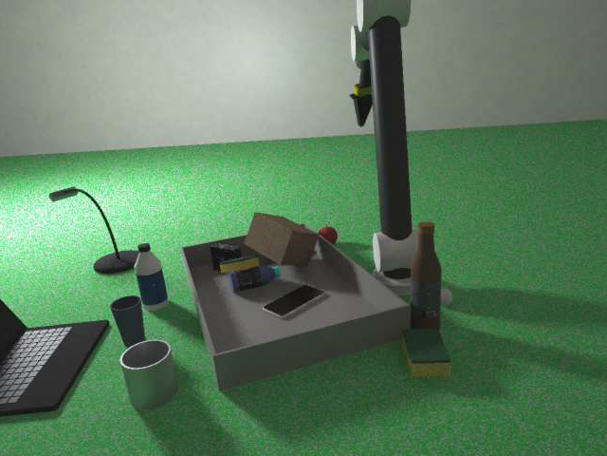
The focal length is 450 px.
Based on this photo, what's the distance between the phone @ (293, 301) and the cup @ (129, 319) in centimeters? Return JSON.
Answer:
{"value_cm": 38.0}
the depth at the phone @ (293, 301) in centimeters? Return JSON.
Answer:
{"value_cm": 109.8}
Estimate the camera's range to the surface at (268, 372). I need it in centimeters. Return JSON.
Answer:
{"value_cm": 84.8}
